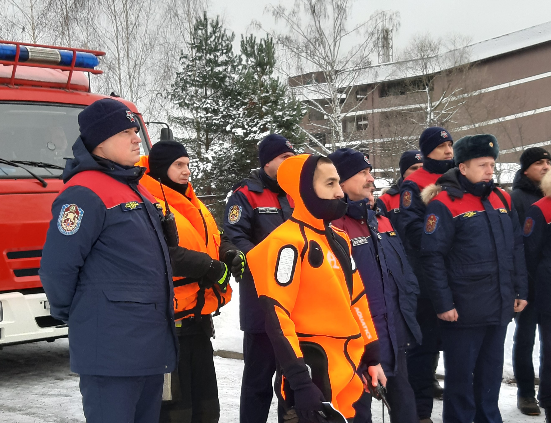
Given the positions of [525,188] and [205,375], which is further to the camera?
[525,188]

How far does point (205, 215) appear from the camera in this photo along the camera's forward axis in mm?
4626

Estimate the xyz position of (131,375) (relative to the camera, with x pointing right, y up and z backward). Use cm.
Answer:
(-62, -71, -343)

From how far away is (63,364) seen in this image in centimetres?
875

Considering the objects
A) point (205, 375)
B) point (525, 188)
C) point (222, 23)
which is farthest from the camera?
point (222, 23)

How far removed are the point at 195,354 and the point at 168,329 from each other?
0.82 metres

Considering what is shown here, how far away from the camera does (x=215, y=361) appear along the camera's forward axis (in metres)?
8.98

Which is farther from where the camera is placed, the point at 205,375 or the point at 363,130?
the point at 363,130

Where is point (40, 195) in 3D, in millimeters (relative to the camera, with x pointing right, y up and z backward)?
(-2133, 144, -7295)

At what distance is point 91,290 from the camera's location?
3.47m

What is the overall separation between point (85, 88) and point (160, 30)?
68.4 ft

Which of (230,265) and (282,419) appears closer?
(230,265)

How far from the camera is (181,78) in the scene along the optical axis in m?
25.9

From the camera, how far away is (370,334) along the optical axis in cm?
369

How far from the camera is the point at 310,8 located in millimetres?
30266

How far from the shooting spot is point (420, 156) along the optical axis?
6.83m

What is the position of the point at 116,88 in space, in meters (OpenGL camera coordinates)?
(-5.24, 4.03, -26.77)

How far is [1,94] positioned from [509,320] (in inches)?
194

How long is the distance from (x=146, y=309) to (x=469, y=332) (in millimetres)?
2743

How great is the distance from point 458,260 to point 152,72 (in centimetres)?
2358

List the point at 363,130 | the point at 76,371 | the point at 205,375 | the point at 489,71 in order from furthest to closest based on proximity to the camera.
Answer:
the point at 489,71, the point at 363,130, the point at 205,375, the point at 76,371

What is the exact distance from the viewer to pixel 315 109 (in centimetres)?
3170

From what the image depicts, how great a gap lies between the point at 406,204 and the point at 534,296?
3.93ft
